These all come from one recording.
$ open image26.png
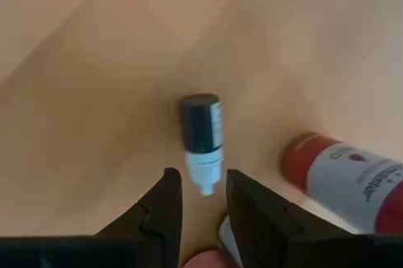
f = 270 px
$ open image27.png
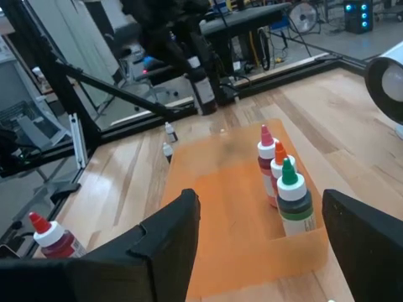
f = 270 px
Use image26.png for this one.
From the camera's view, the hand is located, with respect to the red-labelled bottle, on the left.
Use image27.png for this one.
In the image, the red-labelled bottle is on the left.
